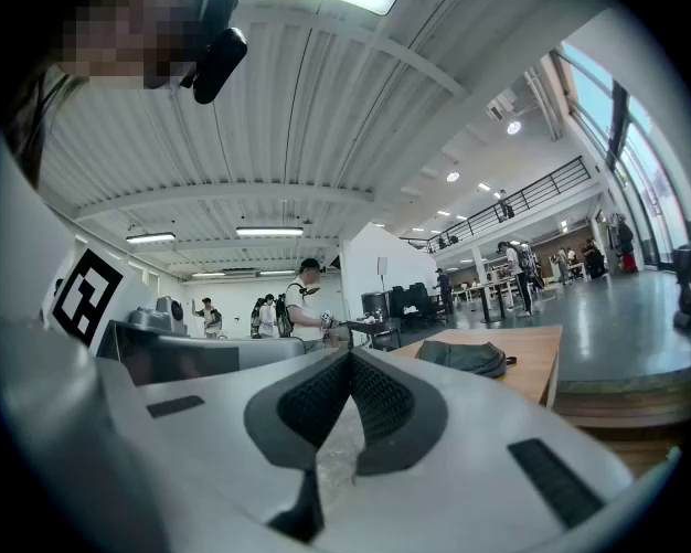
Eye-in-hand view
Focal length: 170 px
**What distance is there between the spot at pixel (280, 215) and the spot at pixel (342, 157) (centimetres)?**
around 176.3cm

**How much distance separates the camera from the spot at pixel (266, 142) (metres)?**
around 1.477m

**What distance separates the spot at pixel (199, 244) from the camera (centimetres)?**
around 339.3cm

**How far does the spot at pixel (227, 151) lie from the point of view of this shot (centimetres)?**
around 144.3cm

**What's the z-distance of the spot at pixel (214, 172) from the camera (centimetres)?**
around 168.4cm

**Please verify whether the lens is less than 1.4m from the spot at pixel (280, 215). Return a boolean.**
false

